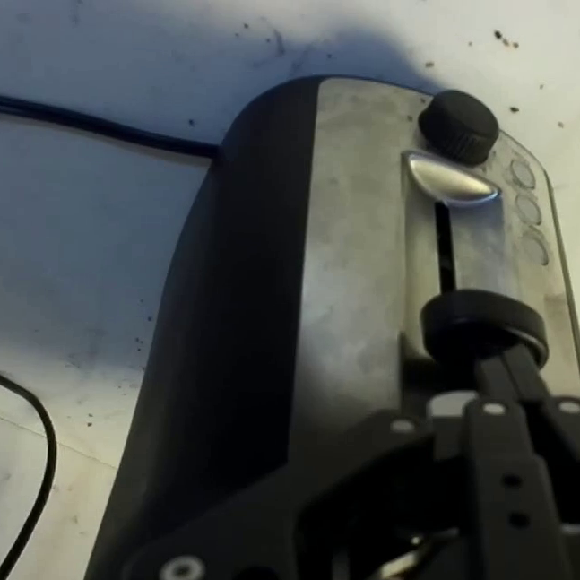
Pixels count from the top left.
Confirm or deny: the round knob near (457,119) is wider than 1.4 centimeters.
[a] Yes [b] No
a
